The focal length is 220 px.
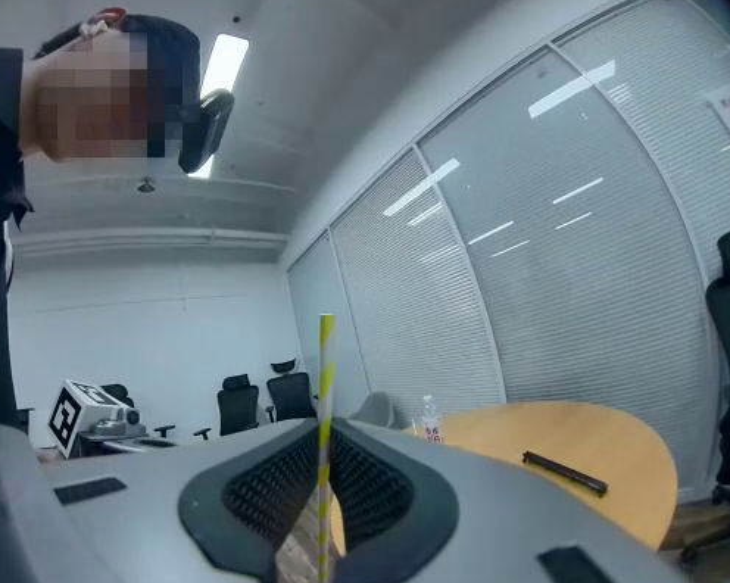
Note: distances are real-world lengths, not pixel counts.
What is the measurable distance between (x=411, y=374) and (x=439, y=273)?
2.453 feet

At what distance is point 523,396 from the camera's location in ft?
3.30

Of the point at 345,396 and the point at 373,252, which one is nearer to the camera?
the point at 373,252

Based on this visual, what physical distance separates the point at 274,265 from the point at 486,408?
9.879 ft

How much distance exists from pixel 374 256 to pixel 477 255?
0.80m

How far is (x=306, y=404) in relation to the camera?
2.39m

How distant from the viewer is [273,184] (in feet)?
7.43

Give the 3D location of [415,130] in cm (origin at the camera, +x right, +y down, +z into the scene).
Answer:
(38.9, -114.5, 141.8)

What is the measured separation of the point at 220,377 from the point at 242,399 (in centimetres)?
40.7

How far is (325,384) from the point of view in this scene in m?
0.10

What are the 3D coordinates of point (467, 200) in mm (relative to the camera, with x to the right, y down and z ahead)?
(599, -524, 1223)

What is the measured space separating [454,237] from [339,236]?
1.13m

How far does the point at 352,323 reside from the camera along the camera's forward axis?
201.3 centimetres

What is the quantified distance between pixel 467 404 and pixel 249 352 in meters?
2.41

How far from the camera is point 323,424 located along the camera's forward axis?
3.76 inches

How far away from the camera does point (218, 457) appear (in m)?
0.06

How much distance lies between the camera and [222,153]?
2112 millimetres

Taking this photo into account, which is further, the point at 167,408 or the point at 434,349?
the point at 167,408

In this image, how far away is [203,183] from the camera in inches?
82.77

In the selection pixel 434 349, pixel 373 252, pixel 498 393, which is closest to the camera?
pixel 498 393

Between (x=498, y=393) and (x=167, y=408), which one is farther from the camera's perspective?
(x=167, y=408)

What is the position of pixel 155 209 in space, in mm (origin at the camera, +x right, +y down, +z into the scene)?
(-2562, -1101, 1975)

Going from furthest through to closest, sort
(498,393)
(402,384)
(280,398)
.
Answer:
(280,398) → (402,384) → (498,393)
